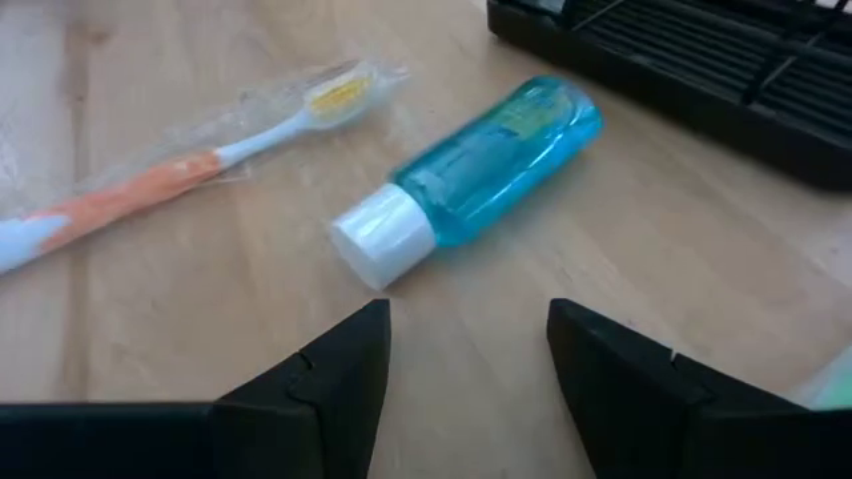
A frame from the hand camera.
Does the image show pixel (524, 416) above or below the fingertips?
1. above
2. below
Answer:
2. below
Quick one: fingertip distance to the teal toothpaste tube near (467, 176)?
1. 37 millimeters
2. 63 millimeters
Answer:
1. 37 millimeters
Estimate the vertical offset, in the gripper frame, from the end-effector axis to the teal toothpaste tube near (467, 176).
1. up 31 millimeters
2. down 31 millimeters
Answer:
1. up 31 millimeters
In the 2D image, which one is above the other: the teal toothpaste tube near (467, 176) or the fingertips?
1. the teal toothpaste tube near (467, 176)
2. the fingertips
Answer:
1. the teal toothpaste tube near (467, 176)
